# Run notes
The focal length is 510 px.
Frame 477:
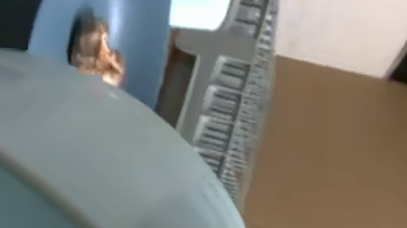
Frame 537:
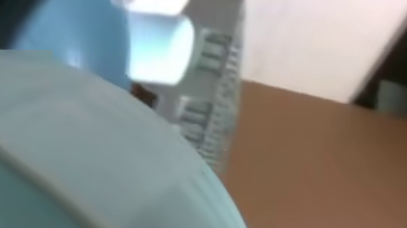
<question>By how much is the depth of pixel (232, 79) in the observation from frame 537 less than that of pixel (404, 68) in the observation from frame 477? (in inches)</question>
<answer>8.9</answer>
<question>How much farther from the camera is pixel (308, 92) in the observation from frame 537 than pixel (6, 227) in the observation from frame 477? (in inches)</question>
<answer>43.7</answer>
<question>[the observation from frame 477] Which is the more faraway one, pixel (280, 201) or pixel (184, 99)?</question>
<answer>pixel (280, 201)</answer>
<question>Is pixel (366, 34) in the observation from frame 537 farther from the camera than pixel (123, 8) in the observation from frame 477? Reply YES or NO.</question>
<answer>YES</answer>
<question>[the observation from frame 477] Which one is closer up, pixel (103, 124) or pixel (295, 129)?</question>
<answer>pixel (103, 124)</answer>
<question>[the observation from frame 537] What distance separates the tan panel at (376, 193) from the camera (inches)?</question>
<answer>45.1</answer>
